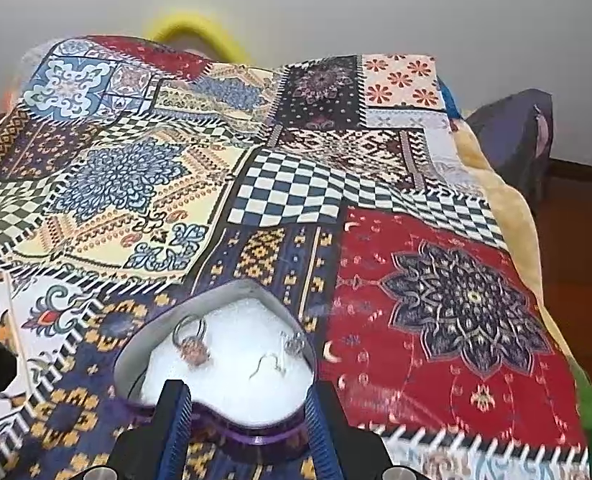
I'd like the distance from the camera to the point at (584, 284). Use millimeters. ~1204 millimeters
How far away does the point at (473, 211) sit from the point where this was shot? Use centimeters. ~43.1 centimeters
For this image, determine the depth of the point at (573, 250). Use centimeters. ~131.6 centimeters
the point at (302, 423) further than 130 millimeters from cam yes
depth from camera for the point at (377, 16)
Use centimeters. ~128.6 centimeters
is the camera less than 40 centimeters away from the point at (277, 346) yes
